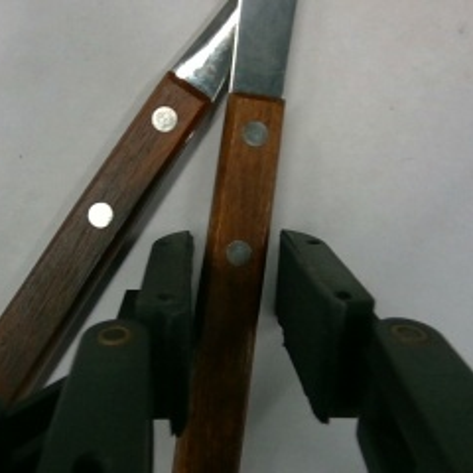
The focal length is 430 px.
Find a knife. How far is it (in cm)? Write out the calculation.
Pixel: (34, 330)
Edge pixels: (87, 190), (134, 221)
Size in the image = sqrt((134 - 87)^2 + (221 - 190)^2) = 56 px
Actual size ≈ 1.4 cm
Distance = focal length * actual size / size in the image = 430 * 1.4 / 56 = 10.8 cm
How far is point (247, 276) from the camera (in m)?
0.10
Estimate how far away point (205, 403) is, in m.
0.10
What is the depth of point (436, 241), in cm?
11.0
